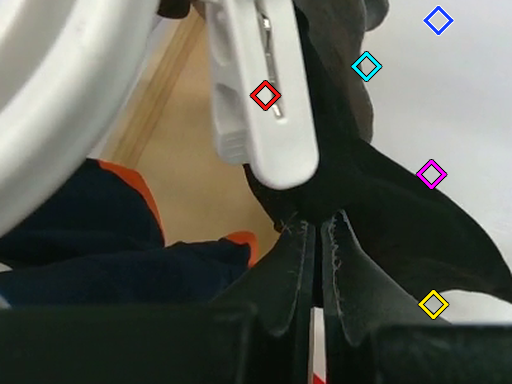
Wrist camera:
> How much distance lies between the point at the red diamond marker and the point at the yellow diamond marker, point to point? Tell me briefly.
Somewhere around 41.9 centimeters.
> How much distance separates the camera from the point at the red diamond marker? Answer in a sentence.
It's 10.4 centimeters away.
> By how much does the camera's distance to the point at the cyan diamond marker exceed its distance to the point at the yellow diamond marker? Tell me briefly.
12.8 centimeters.
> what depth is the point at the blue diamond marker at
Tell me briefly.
59.7 centimeters from the camera.
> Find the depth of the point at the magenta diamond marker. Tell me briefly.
Close to 51.8 centimeters.
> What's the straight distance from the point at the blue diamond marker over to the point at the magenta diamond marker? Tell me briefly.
Straight line: 21.9 centimeters.
